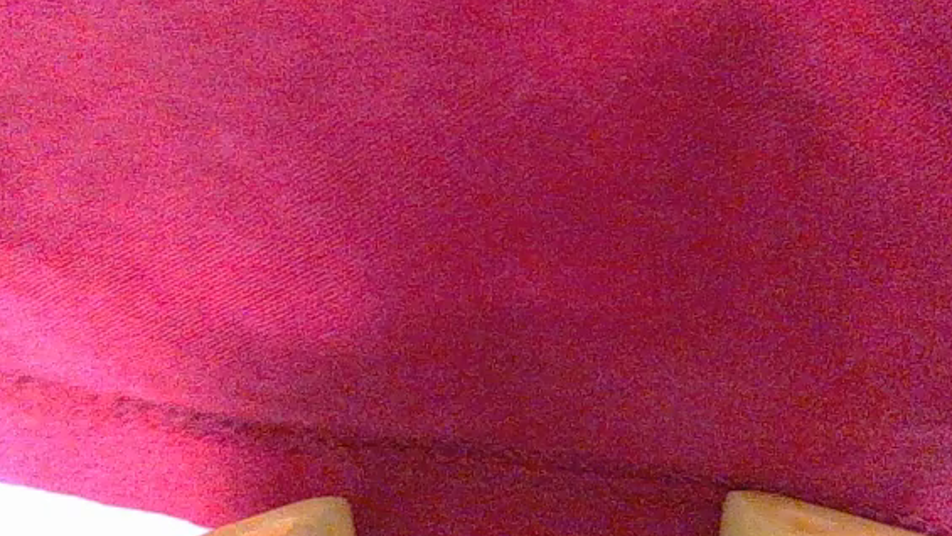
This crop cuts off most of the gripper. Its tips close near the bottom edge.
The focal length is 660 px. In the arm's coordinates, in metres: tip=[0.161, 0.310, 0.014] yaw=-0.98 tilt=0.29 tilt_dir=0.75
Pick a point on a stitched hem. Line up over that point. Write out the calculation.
Stitched hem: at (526, 486)
Going straight down, the gripper lands at: (539, 517)
Error right in the picture ≈ -0.002 m
Error up in the picture ≈ 0.005 m
Picture right, in the arm's axes = (cos(yaw), sin(yaw)) = (cos(-0.98), sin(-0.98)) = (0.557, -0.830)
Picture up, in the arm's axes = (-sin(yaw), cos(yaw)) = (0.830, 0.557)
Move = error right × picture right + error up × picture up = -0.002 × (0.557, -0.830) + 0.005 × (0.830, 0.557) = (0.003, 0.004) m
Goal = tip + move = (0.161, 0.310) + (0.003, 0.004) = (0.164, 0.314) m
Length of the move = √(0.003² + 0.004²) = 0.005 m
Lined up before the move (within 0.02 m)? 0.005 < 0.02, so yes
